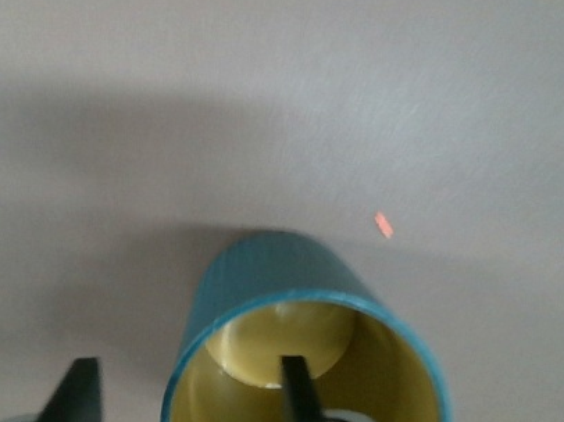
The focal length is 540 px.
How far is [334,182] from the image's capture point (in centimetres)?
23.6

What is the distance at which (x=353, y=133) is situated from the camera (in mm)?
233

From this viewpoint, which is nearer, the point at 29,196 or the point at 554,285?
the point at 29,196

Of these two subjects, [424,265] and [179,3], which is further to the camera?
[424,265]

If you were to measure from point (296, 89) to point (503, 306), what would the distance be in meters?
0.132

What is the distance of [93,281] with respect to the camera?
232 mm

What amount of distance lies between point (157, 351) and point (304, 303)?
6.9 cm

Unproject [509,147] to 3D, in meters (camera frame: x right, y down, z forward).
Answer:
(0.097, -0.027, 0.240)

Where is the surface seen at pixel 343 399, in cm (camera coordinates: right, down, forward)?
(2.4, 7.5, 22.1)

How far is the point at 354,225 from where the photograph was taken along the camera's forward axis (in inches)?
9.41

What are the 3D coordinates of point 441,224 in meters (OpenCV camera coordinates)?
(0.068, 0.005, 0.243)

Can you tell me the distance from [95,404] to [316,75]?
15.3 cm

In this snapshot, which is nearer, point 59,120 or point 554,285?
point 59,120

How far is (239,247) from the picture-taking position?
0.737 feet

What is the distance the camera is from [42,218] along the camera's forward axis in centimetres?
22.6

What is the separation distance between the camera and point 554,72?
0.779 feet

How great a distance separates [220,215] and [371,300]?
0.281 ft

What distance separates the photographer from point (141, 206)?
9.02 inches

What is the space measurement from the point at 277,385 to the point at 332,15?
0.162 m

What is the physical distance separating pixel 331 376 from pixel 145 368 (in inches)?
3.24

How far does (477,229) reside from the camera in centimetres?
24.4
